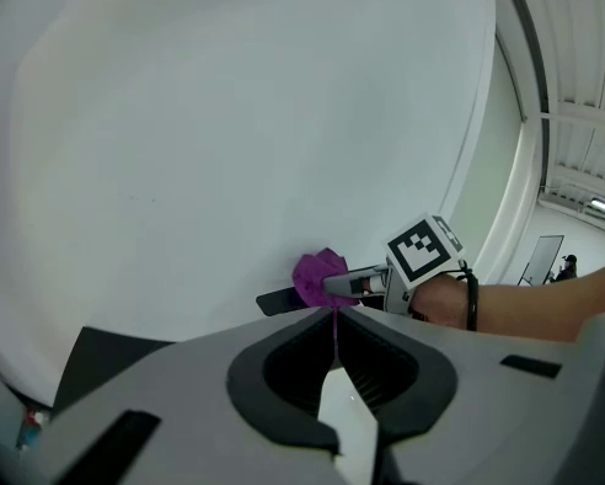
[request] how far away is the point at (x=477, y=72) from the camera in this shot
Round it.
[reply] 28 centimeters.
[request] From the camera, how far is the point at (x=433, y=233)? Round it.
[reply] About 17 centimeters from the camera.
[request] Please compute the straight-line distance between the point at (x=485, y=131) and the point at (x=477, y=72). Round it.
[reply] Roughly 70 centimeters.
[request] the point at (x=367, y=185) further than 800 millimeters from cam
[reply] No
